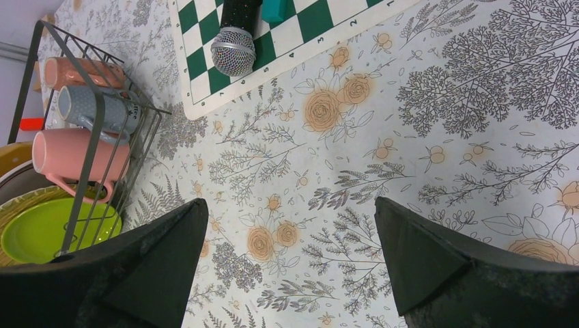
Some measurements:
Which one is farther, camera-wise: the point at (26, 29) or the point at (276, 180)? point at (26, 29)
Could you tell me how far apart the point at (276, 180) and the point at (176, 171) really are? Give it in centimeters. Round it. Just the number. 19
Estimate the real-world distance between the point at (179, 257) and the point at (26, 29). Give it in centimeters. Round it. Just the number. 95
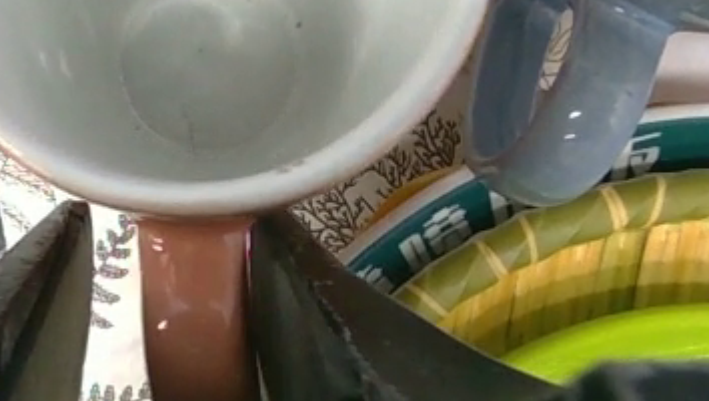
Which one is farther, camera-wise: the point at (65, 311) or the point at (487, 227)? point at (487, 227)
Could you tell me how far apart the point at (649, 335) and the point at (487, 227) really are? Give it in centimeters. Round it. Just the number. 3
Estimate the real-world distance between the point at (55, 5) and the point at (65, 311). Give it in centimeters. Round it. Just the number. 5
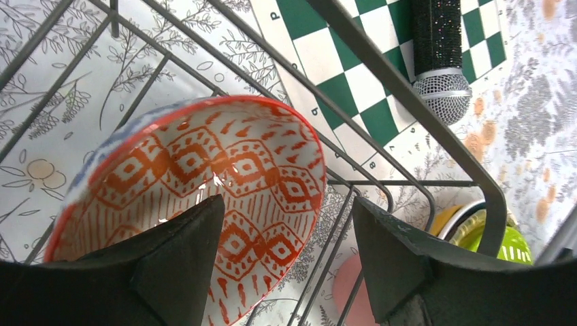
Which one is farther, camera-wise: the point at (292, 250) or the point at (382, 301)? point at (292, 250)
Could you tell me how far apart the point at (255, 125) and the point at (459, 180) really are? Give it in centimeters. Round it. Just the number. 30
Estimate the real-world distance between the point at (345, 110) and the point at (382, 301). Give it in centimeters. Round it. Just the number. 17
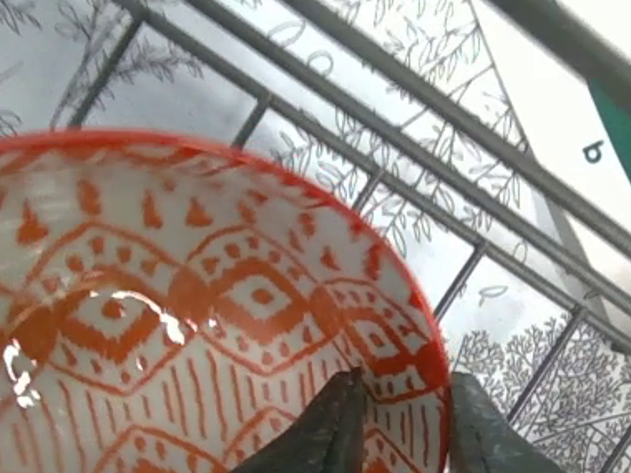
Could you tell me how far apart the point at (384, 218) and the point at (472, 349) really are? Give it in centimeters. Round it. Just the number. 4
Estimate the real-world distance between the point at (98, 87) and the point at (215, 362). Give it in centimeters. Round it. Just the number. 8
